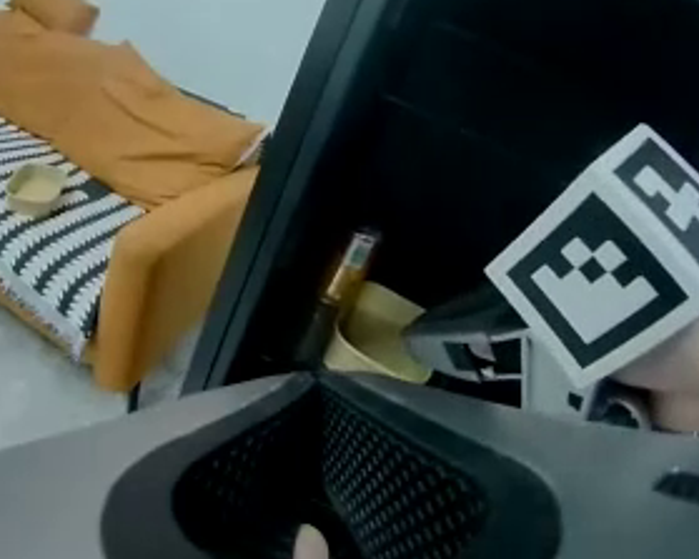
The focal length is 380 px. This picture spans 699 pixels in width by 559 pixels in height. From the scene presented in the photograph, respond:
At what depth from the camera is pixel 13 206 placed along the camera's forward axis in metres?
0.619

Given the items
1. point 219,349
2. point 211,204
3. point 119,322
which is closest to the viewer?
point 219,349

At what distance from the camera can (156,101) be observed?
34.17 inches

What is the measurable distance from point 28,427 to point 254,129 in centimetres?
94.4

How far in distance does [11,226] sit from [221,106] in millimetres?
702

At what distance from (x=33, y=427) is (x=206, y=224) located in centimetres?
60.7

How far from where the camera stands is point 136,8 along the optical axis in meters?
0.905

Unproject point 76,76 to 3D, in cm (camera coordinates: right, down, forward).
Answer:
(-80.1, -56.7, 83.0)

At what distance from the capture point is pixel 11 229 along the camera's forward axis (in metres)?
0.600

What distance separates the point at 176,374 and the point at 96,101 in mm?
802

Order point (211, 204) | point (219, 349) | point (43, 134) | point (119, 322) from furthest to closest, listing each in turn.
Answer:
point (43, 134) → point (211, 204) → point (119, 322) → point (219, 349)

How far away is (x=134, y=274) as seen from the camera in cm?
55.6

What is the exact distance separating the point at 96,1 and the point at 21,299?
1.054 m

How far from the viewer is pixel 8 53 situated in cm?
79.9

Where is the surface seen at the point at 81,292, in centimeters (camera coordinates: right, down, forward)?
(-48.5, 4.2, 60.2)

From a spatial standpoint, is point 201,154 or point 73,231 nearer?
point 73,231

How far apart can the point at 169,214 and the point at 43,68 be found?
81.8cm

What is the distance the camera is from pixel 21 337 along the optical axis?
79.0 cm

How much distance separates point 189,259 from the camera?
683 millimetres

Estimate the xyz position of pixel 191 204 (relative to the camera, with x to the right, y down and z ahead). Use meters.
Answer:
(-0.314, -0.143, 0.701)

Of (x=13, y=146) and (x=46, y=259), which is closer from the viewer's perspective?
(x=46, y=259)

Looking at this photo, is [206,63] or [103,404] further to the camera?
[206,63]

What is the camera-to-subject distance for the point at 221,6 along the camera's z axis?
35.53 inches
